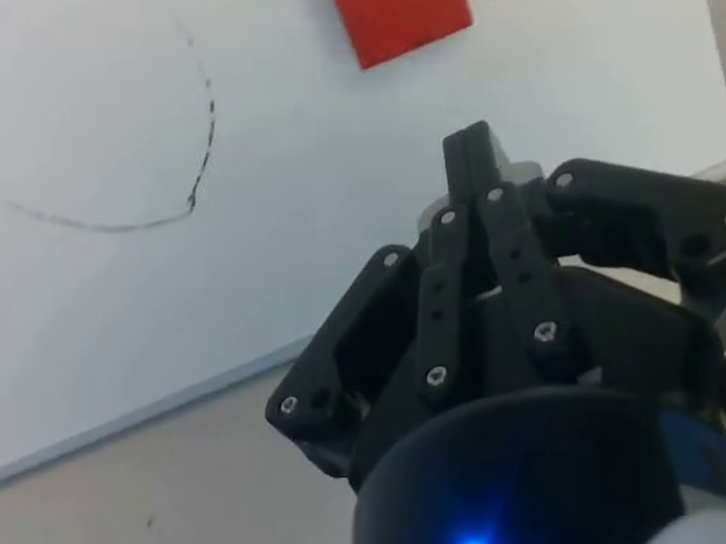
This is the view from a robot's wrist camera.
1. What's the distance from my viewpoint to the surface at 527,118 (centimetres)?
Approximately 37.0 cm
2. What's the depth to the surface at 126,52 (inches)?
Approximately 13.7 in
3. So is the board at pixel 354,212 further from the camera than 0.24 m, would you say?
Yes
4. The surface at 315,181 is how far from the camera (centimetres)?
Approximately 38.3 cm
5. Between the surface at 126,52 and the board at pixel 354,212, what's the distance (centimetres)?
Approximately 12.1 cm
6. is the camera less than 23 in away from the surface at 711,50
Yes
